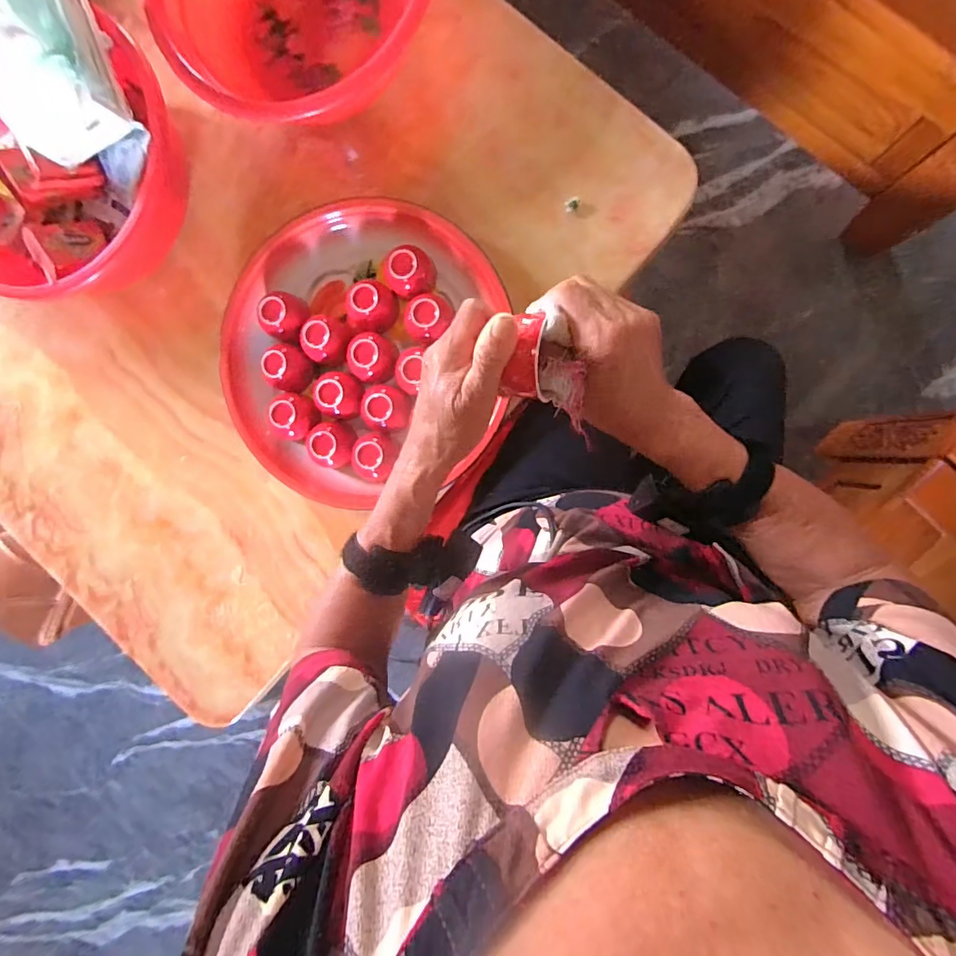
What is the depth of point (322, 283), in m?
0.541
